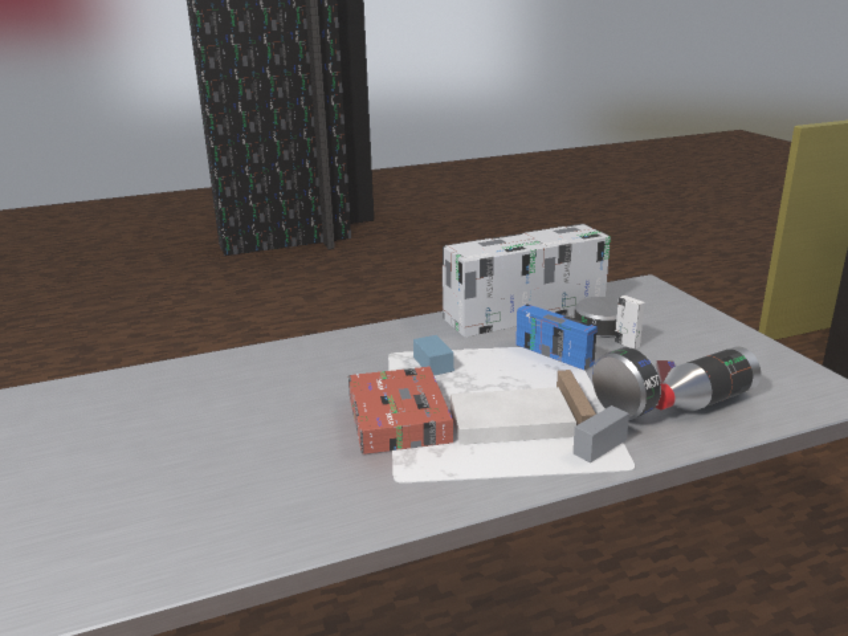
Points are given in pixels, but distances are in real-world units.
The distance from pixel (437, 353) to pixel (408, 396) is 126 millimetres.
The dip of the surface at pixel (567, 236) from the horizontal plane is 1°.
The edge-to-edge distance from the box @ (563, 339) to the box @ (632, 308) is 82 millimetres.
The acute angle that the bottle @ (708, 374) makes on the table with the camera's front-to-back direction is 61°.
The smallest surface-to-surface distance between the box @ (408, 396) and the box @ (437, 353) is 30 millimetres.
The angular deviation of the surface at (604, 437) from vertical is 1°.
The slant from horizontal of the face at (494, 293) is 90°.
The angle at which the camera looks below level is 24°.
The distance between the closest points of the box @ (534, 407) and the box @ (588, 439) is 20 millimetres.
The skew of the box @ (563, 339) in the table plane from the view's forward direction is 45°.
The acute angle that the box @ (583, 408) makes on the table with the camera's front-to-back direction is 5°.
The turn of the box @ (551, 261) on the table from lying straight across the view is 24°.
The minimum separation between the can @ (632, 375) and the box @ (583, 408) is 16 millimetres.
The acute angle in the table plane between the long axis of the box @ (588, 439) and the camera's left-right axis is 41°.
